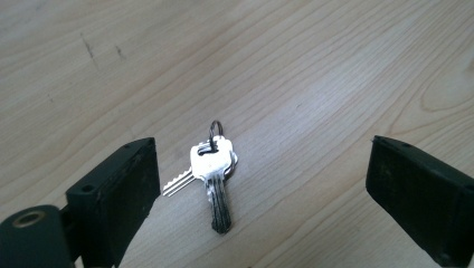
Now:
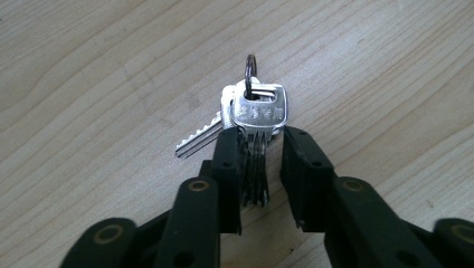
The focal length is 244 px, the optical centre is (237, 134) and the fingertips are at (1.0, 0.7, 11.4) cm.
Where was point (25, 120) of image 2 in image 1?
[59, 169]
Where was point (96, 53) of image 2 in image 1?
[112, 120]
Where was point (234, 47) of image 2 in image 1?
[207, 113]
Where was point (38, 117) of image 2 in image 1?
[68, 167]
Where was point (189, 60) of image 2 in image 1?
[176, 124]
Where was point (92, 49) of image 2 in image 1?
[109, 118]
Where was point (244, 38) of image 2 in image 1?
[215, 107]
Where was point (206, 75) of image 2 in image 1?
[187, 134]
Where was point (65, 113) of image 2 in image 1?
[87, 164]
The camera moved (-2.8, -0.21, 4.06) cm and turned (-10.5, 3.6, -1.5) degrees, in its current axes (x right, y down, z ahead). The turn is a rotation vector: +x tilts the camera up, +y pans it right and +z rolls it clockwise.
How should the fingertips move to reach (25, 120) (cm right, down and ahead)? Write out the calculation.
In image 1: (59, 169)
Lens distortion: small
Without the rotation = (59, 169) rotated by (10.5, -3.6, 1.5) degrees = (36, 120)
Parallax in x = 36 - 25 = 11 px
Pixels from centre = 36 - 237 = -201 px
Depth = (focal length * move right - pixels from centre * move ahead) / parallax = (244 * (-2.8) - (-201) * 4.06) / 11 = (-683.2 - (-816.06)) / 11 = 132.86 / 11 = 12.1 cm
Right of the camera: about -10.7 cm
Down from the camera: about -0.7 cm
Offset = (right, down, depth) - fingertips = (-10.7, -0.7, 12.1) - (1.0, 0.7, 11.4) = (-11.7, -1.4, 0.7) cm
If I closed now, would that point be between the fingertips? no
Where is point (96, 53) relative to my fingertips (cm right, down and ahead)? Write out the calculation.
In image 1: (112, 120)
Lens distortion: small, but the shift is too small to rely on once the turn is undone
Estimated depth: about 12.3 cm
Right of the camera = (x - centre x) * depth / focal length = (96 - 237) * 12.3 / 244 = -7.1 cm
Down from the camera = (y - centre y) * depth / focal length = (53 - 134) * 12.3 / 244 = -4.1 cm
Offset = (right, down, depth) - fingertips = (-7.1, -4.1, 12.3) - (1.0, 0.7, 11.4) = (-8.1, -4.8, 0.9) cm
If I closed now, would that point be between the fingertips? no
